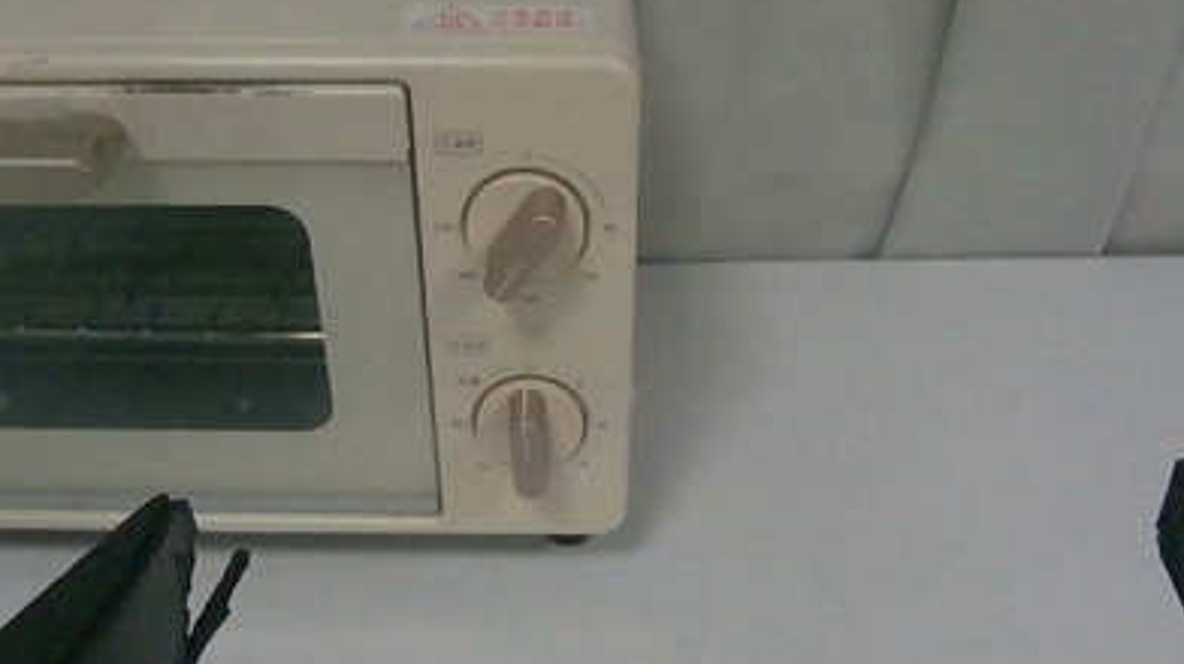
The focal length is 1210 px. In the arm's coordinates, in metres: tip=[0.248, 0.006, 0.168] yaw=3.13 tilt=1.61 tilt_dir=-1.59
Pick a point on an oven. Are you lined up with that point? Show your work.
Oven: at (110, 194)
Going straight down, the gripper lands: below the picture
Gap right in the picture: about -0.132 m
Gap up in the picture: about 0.237 m
Picture right, in the arm's axes = (cos(yaw), sin(yaw)) = (cos(3.13), sin(3.13)) = (-1.000, 0.012)
Picture up, in the arm's axes = (-sin(yaw), cos(yaw)) = (-0.012, -1.000)
Move = gap right * picture right + gap up * picture up = -0.132 * (-1.000, 0.012) + 0.237 * (-0.012, -1.000) = (0.129, -0.239) m
New position = tip + move = (0.248, 0.006) + (0.129, -0.239) = (0.377, -0.233) m
Distance to move = sqrt(0.129^2 + (-0.239)^2) = 0.272 m
Lined up (within 0.02 m)? 0.272 >= 0.02, so no
